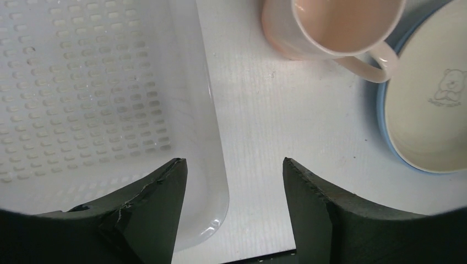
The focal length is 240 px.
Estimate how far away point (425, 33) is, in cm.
26.7
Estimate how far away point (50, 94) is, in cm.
23.3
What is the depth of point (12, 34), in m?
0.22
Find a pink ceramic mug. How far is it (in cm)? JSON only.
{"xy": [316, 29], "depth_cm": 24.7}
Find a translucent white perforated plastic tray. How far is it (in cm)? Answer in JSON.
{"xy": [107, 112], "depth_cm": 24.4}
